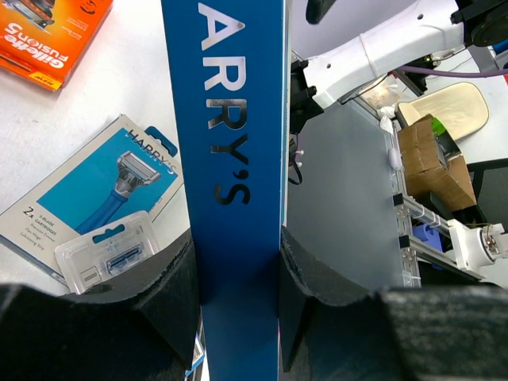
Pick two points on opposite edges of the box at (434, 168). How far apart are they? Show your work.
Real size ≈ 33.8 cm
Endpoints: (421, 119), (443, 200)
Size in the image = √((443 − 421)² + (200 − 119)²) = 84 px
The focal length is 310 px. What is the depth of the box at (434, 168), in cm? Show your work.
Depth = focal length × real size / size in the image = 310 × 33.8 / 84 = 124.7 cm
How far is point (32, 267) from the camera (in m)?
0.306
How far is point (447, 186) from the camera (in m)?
1.171
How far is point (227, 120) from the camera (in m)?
0.098
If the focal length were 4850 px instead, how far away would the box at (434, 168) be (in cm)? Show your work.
Depth = focal length × real size / size in the image = 4850 × 33.8 / 84 = 1951.5 cm
